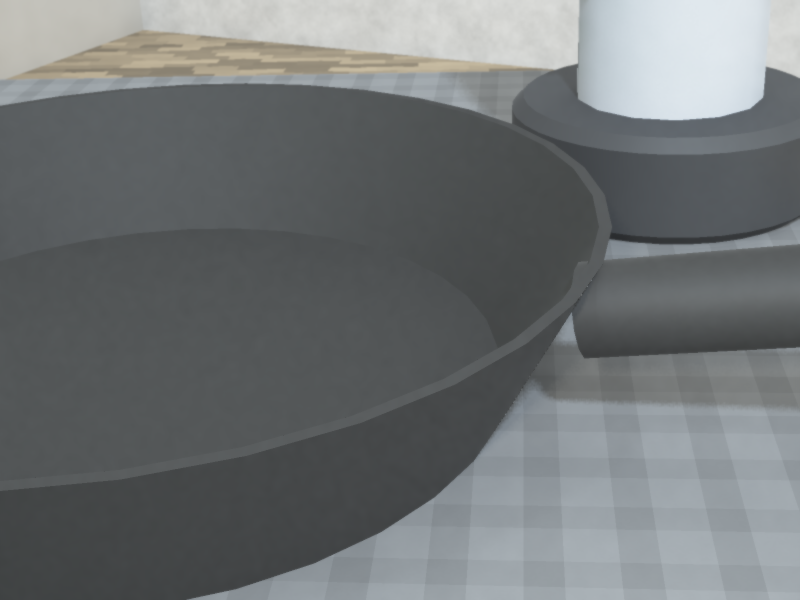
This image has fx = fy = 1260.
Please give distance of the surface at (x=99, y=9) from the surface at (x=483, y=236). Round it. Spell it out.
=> Three hundred fifty-five centimetres
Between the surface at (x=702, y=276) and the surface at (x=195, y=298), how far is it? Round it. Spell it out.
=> Sixteen centimetres
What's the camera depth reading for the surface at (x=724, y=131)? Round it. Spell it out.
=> Thirty-eight centimetres
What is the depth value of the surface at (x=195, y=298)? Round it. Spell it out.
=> Thirty-seven centimetres
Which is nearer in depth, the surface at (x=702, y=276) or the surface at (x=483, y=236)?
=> The surface at (x=702, y=276)
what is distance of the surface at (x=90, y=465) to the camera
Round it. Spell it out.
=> Twenty-nine centimetres
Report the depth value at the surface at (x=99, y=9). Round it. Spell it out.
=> Three hundred sixty-nine centimetres
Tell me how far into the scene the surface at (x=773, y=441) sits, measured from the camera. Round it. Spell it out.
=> Twenty-nine centimetres
